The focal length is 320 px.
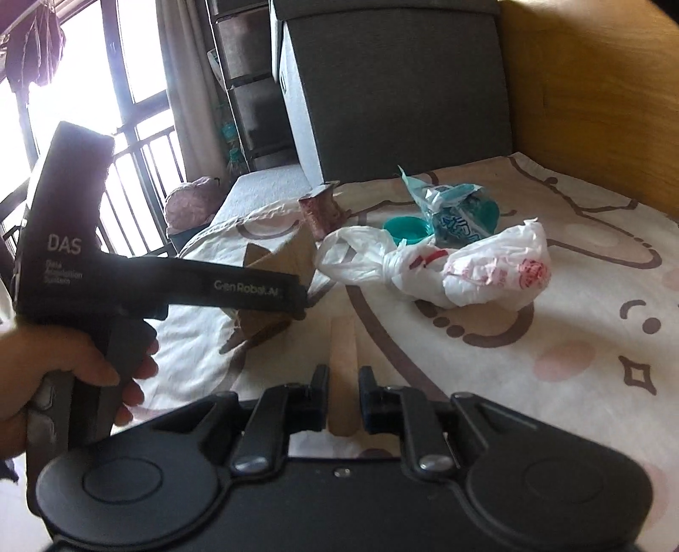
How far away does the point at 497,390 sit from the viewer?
15.4cm

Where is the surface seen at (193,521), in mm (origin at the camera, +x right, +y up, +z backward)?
(-25, -37, -37)

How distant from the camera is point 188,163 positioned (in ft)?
4.82

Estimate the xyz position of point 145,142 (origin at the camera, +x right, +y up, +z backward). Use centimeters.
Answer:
(-120.6, 91.8, -145.2)

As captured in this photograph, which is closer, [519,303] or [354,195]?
[519,303]

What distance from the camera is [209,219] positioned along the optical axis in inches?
48.53

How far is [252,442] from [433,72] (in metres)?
0.51

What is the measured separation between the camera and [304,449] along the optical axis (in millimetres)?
148

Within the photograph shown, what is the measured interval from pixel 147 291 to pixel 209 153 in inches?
64.81

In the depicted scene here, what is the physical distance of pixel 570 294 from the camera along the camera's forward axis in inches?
7.88

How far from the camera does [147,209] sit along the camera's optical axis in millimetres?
1670

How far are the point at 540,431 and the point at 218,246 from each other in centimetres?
41.3

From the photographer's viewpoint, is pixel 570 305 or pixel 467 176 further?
pixel 467 176

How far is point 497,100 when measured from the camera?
1.366 feet

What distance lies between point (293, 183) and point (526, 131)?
0.53m

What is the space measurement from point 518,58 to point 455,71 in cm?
12.8

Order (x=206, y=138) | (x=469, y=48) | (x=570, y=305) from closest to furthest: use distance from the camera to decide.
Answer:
(x=570, y=305)
(x=469, y=48)
(x=206, y=138)

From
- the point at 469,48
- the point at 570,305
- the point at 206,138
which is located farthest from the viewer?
the point at 206,138

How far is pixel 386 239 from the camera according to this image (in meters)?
0.26

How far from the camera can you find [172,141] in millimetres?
1490

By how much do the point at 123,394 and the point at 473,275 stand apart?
8.29 inches

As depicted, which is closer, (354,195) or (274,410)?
(274,410)

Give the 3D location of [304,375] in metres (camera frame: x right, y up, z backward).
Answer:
(-0.027, -0.050, -0.192)
